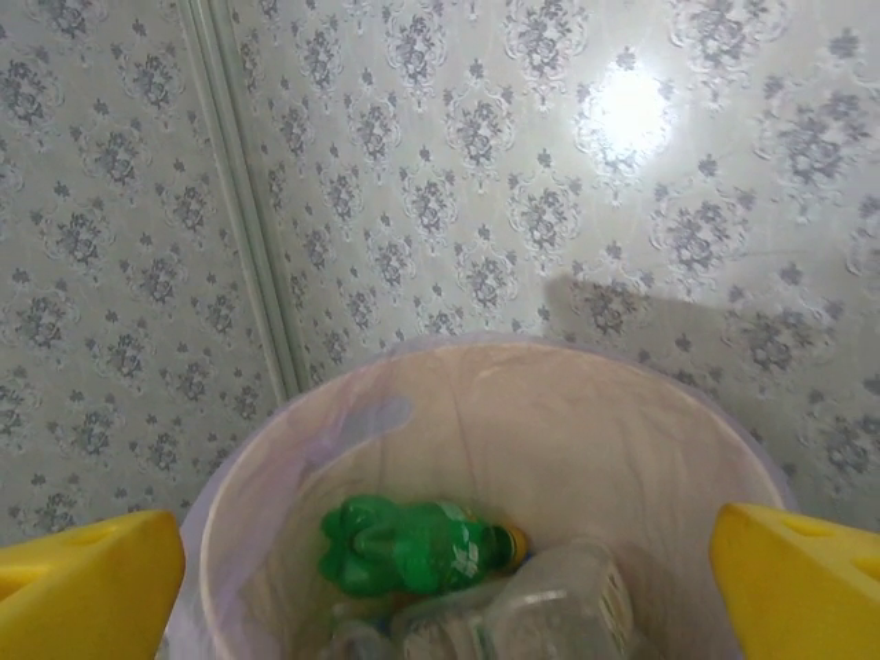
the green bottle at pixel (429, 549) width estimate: 0.06 m
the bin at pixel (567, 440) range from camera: 0.38 m
